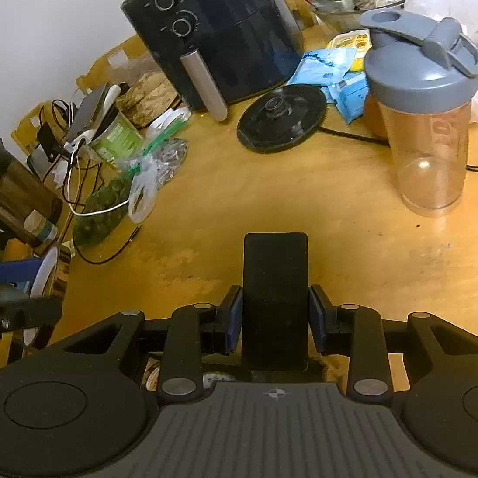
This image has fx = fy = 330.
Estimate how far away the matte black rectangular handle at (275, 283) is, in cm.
14.6
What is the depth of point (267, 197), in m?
0.433
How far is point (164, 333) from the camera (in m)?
0.090
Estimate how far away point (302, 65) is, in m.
0.550
